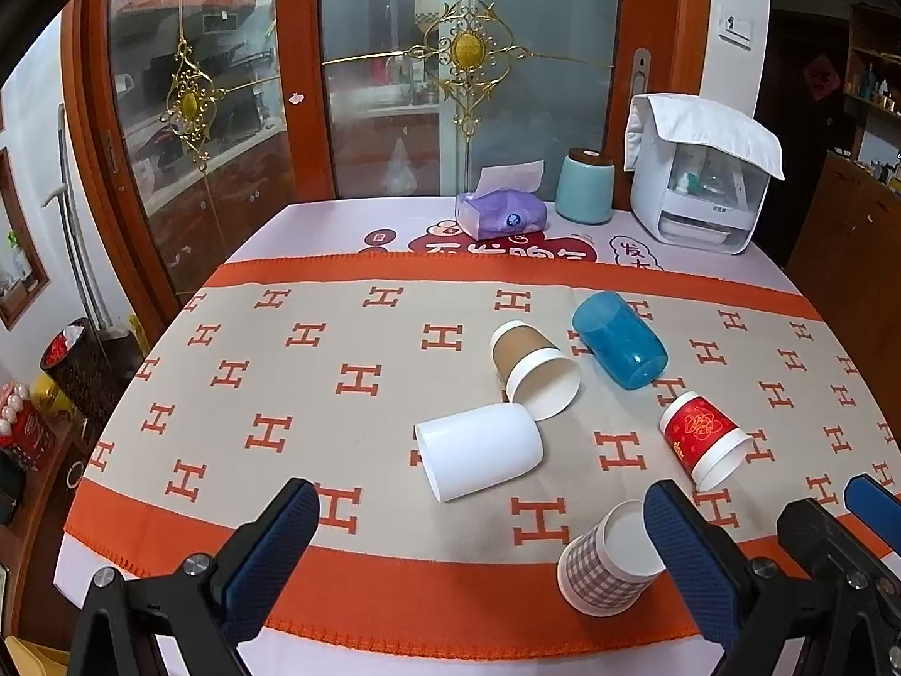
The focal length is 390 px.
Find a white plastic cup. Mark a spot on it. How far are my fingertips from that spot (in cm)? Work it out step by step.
Where the fingertips would meet: at (475, 474), depth: about 13.1 cm
White plastic cup: at (470, 451), depth: about 28.6 cm
Ahead = object depth - fingertip depth = 28.6 - 13.1 = 15.5 cm
Right of the fingertips: about -0.5 cm
Down from the fingertips: about 2.3 cm
Total distance = sqrt(ahead^2 + right^2 + down^2) = sqrt(15.5^2 + (-0.5)^2 + 2.3^2) = 15.7 cm
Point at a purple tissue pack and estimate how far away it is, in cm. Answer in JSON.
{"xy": [504, 213], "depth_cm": 60.4}
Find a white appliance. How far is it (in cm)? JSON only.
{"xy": [704, 161], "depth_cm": 54.3}
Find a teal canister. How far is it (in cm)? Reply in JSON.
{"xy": [585, 190], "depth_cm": 64.0}
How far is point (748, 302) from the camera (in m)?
0.539
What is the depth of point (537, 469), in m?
0.333
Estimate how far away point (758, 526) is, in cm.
28.1
